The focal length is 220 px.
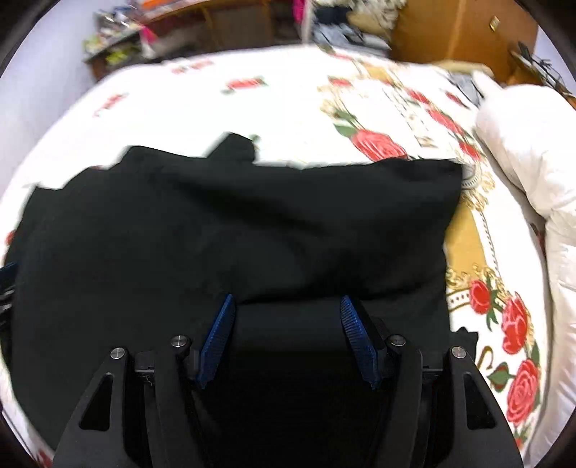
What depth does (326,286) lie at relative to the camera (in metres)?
0.151

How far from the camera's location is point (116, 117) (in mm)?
382

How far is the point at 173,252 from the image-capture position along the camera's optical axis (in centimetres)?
16.8

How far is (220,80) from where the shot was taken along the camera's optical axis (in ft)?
1.417

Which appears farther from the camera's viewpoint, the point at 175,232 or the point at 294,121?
the point at 294,121

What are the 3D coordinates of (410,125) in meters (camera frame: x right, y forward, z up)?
(0.244, 0.342, 0.228)

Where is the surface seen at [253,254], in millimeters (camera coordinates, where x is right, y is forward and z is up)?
(-24, 159, -9)

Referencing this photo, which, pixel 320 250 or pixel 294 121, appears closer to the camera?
pixel 320 250

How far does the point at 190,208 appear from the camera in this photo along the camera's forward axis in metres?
0.176

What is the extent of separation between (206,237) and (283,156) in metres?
0.163

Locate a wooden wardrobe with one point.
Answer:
(449,32)

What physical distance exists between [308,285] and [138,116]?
1.719 feet

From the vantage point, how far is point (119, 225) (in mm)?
172

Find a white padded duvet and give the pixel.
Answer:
(529, 151)

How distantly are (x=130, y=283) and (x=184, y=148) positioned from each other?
223mm

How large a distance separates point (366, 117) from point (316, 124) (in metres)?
0.106

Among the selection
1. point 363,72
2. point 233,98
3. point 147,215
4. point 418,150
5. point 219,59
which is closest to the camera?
point 147,215

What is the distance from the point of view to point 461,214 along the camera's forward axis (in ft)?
0.806

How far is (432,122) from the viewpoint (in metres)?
0.365
